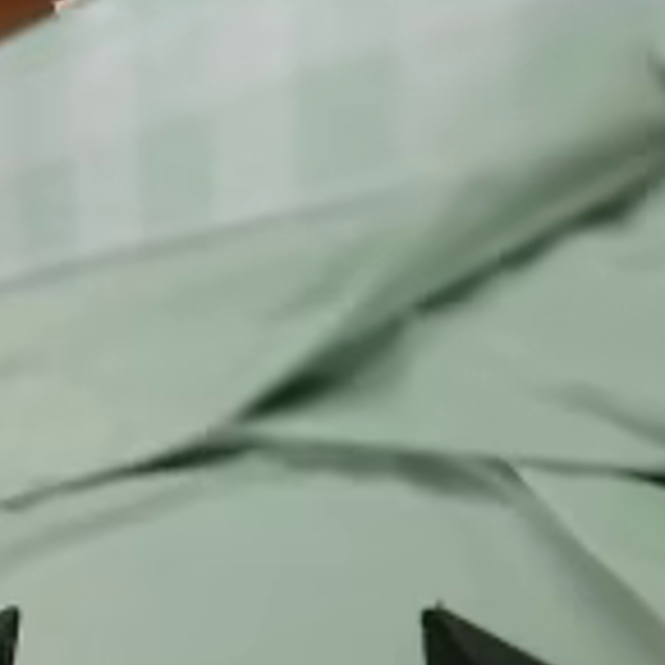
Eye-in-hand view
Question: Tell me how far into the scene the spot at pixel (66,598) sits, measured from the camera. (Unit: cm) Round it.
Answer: 44 centimeters.

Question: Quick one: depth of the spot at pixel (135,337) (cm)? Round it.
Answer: 40 centimeters.

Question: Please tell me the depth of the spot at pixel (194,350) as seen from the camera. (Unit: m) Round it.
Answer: 0.38 meters.

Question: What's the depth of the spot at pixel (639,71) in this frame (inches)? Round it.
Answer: 11 inches.

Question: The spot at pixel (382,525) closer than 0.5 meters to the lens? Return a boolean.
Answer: True

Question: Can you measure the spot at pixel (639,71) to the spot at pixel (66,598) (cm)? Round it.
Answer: 30 centimeters.

